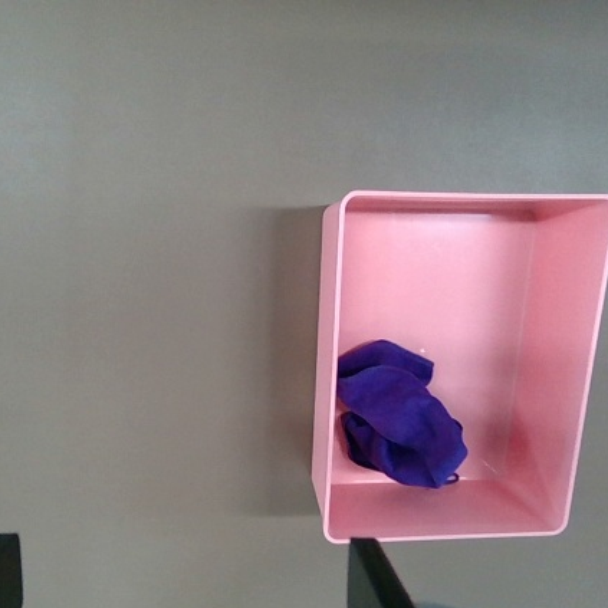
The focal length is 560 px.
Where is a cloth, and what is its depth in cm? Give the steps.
Position in the image: (398, 420)
Edges: (380, 340), (416, 486)
Size in the image = √((416 − 380)² + (486 − 340)²) = 150 px
Physical size ≈ 14.8 cm
Distance = focal length × physical size ÷ size in the image = 560 × 14.8 ÷ 150 = 55.3 cm
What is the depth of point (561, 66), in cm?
53.1
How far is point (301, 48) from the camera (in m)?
0.51
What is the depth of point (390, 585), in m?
0.12
